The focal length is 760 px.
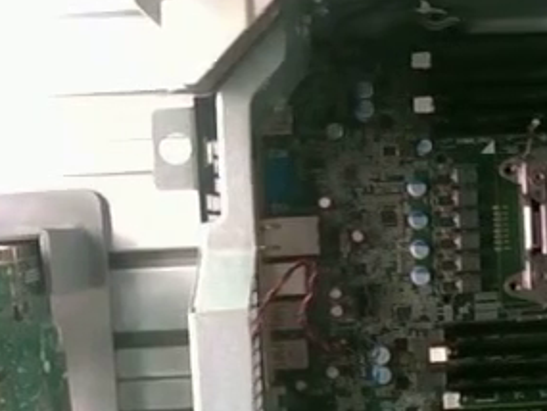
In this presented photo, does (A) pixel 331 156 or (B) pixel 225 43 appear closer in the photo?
(B) pixel 225 43

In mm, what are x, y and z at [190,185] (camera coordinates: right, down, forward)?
(-23, -6, 231)

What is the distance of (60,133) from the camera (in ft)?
1.313

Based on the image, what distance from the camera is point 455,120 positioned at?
35.0 centimetres

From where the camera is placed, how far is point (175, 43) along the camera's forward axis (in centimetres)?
22.1

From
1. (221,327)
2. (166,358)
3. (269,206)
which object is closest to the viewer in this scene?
(221,327)

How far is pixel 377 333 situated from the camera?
1.160 ft

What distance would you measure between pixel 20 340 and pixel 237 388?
0.151 meters

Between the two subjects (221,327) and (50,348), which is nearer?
(221,327)

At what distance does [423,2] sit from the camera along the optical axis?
0.306 meters

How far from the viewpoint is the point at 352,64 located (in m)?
0.358

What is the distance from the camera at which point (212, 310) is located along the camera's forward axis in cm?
21.4

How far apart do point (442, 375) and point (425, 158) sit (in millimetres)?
102

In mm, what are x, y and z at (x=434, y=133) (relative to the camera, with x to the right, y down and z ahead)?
(76, -34, 351)

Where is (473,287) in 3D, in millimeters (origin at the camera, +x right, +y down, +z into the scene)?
(93, 38, 344)

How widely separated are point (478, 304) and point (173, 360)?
0.508ft

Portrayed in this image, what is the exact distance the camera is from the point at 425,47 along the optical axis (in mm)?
349

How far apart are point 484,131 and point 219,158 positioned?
167 mm

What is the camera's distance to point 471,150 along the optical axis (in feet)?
1.152

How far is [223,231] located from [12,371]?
5.61 inches

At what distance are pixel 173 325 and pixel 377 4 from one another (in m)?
0.187

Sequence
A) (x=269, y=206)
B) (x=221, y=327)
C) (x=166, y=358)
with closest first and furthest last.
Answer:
1. (x=221, y=327)
2. (x=269, y=206)
3. (x=166, y=358)

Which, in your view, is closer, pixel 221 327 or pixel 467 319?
pixel 221 327
